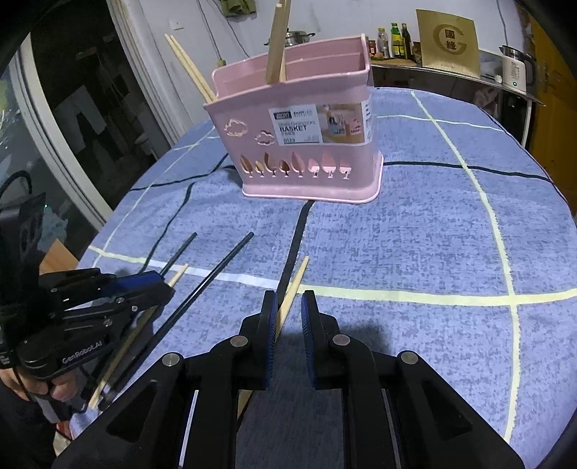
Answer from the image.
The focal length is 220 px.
* **the spot at x=346, y=202 observed depth:** 0.19 m
* **how much farther the spot at x=439, y=139 is than the spot at x=463, y=314:** 0.12 m
* **depth to the spot at x=278, y=276:** 0.16 m
* **the spot at x=232, y=240 distance from lens:** 0.20 m
* **foreground pick, the spot at x=119, y=135 vs the spot at x=259, y=270:** the spot at x=259, y=270
* **Euclidean the spot at x=119, y=135–the spot at x=346, y=202:** 3.61 m
